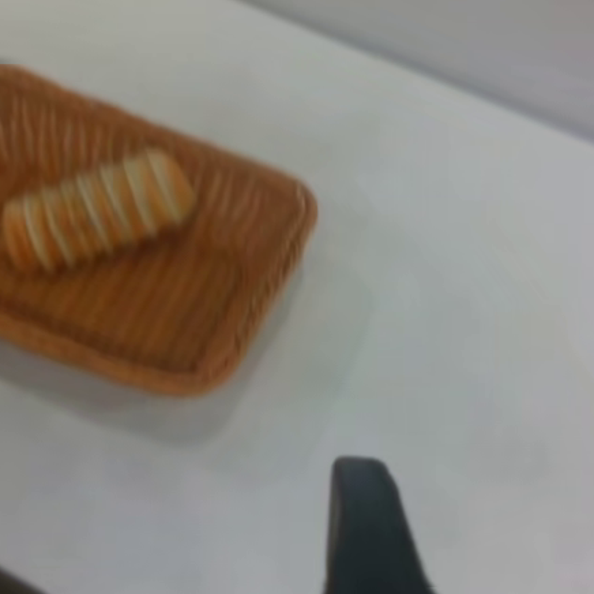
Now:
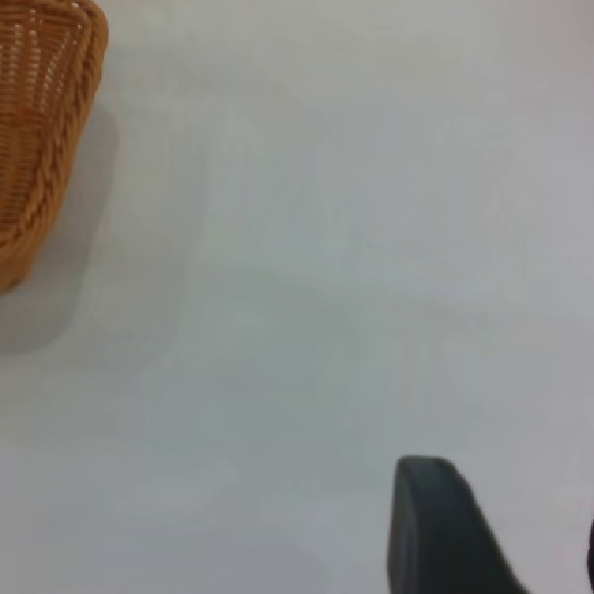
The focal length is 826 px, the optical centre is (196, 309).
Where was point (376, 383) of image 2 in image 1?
[458, 566]
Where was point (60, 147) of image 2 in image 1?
[254, 313]
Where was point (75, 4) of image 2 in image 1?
[298, 192]
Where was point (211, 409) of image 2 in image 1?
[314, 544]
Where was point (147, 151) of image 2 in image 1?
[322, 304]
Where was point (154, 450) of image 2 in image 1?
[260, 564]
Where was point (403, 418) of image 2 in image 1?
out of view
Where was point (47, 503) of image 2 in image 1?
[168, 580]
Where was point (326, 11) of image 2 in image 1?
[513, 212]
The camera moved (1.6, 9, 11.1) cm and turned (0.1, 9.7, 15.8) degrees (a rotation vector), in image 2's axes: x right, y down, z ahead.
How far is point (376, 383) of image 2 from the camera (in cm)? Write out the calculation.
Match in image 1: (458, 566)
Lens distortion: small
Without the rotation = (458, 566) rotated by (-0.1, -9.7, -15.8) degrees = (369, 497)
Shift in y = 497 - 383 = 114 px
Pixels from centre = 497 - 309 = 188 px
Depth = (focal length × move down - pixels from centre × move ahead) / shift = (826 × 9 - 188 × 11.1) / 114 = (7434 - 2086.8) / 114 = 5347.2 / 114 = 46.9 cm
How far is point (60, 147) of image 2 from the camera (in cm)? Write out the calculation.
Match in image 1: (254, 313)
Lens distortion: small
Without the rotation = (254, 313) rotated by (-0.1, -9.7, -15.8) degrees = (115, 318)
Shift in y = 318 - 147 = 171 px
Pixels from centre = 318 - 309 = 9 px
Depth = (focal length × move down - pixels from centre × move ahead) / shift = (826 × 9 - 9 × 11.1) / 171 = (7434 - 99.9) / 171 = 7334.1 / 171 = 42.9 cm
